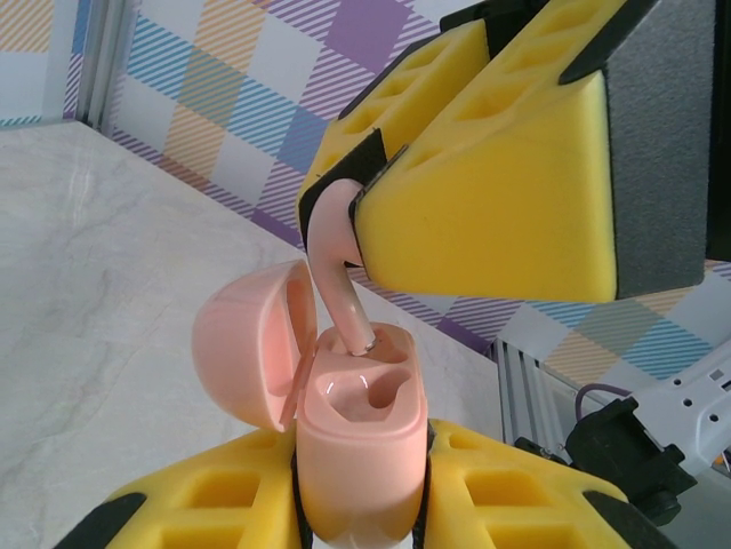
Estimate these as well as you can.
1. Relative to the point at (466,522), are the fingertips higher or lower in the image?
higher
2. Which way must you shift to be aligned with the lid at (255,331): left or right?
left
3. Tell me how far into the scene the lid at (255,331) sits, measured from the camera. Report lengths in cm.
6.2
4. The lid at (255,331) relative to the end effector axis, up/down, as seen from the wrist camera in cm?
up 3.8
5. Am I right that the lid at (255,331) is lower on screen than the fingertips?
no
